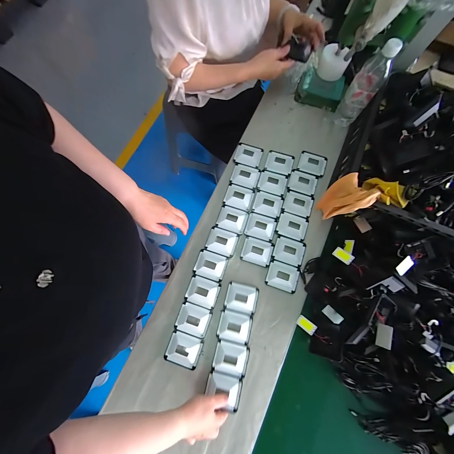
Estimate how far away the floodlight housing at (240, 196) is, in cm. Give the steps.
Endpoints: (226, 193), (252, 201)
Actual span ≈ 7.8 cm
Span in the image = √((252 - 226)² + (201 - 193)²) = 27 px
Focal length ≈ 210 px
Depth = focal length · actual span / span in the image = 210 · 7.8 / 27 = 60.7 cm
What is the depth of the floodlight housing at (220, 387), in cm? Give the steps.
Endpoints: (205, 387), (239, 397)
Actual span ≈ 7.9 cm
Span in the image = √((239 - 205)² + (397 - 387)²) = 35 px
Depth = focal length · actual span / span in the image = 210 · 7.9 / 35 = 47.4 cm
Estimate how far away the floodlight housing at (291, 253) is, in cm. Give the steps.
Endpoints: (274, 247), (303, 256)
Actual span ≈ 8.1 cm
Span in the image = √((303 - 274)² + (256 - 247)²) = 30 px
Depth = focal length · actual span / span in the image = 210 · 8.1 / 30 = 56.7 cm
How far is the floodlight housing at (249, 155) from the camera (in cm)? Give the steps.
Endpoints: (234, 151), (260, 159)
Actual span ≈ 8.1 cm
Span in the image = √((260 - 234)² + (159 - 151)²) = 27 px
Depth = focal length · actual span / span in the image = 210 · 8.1 / 27 = 63.0 cm
